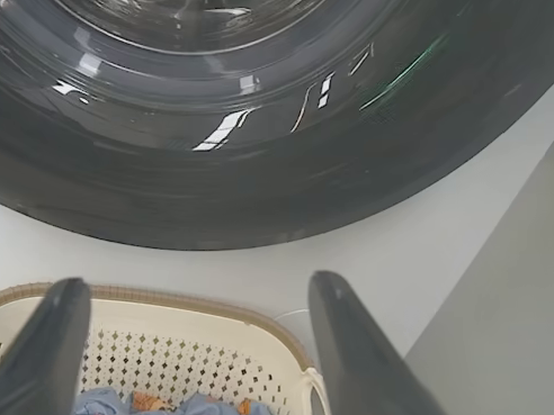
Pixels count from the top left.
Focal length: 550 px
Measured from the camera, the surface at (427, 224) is 18.2 inches away.
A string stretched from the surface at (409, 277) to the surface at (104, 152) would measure 11.3 inches.
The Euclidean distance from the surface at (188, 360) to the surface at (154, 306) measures 2.7 inches.
